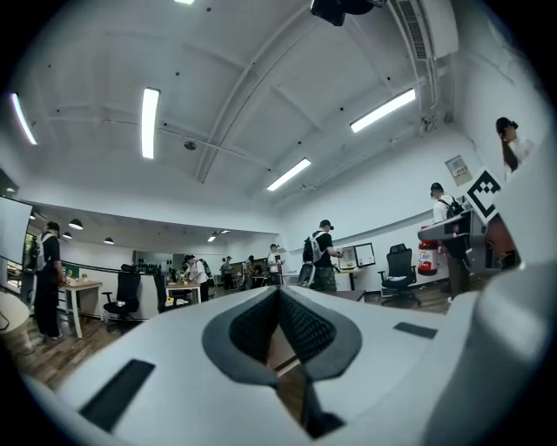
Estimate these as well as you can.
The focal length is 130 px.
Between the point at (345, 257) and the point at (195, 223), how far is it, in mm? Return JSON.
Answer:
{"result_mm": 3583}
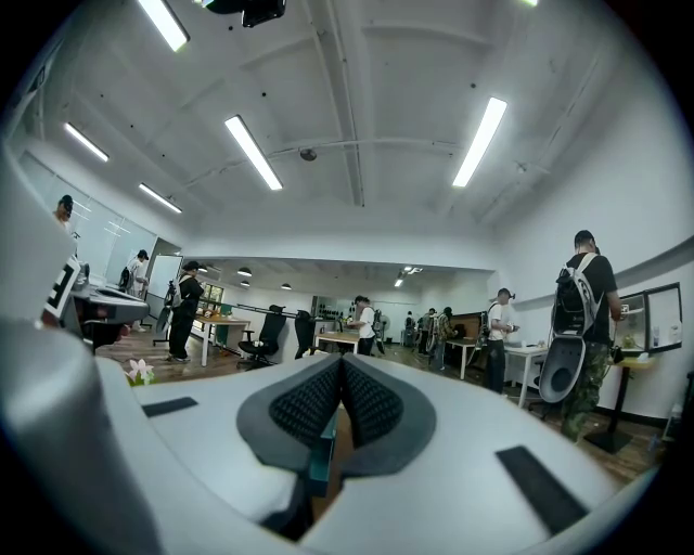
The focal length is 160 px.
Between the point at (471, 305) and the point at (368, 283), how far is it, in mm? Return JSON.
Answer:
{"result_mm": 3172}
